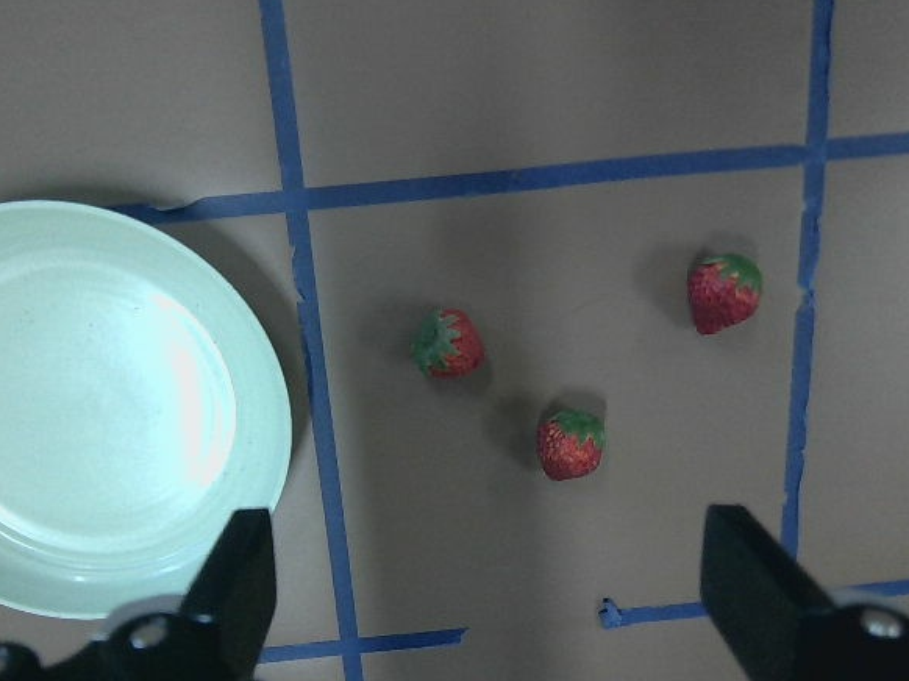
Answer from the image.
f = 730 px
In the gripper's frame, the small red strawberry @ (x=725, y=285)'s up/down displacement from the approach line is thirty-four millimetres up.
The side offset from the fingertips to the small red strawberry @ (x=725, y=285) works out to one hundred thirteen millimetres to the right.
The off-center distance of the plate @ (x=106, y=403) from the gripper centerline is one hundred sixty-seven millimetres to the left.
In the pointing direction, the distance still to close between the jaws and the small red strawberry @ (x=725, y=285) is one hundred seventy-five millimetres.
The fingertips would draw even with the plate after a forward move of one hundred seventy-six millimetres.
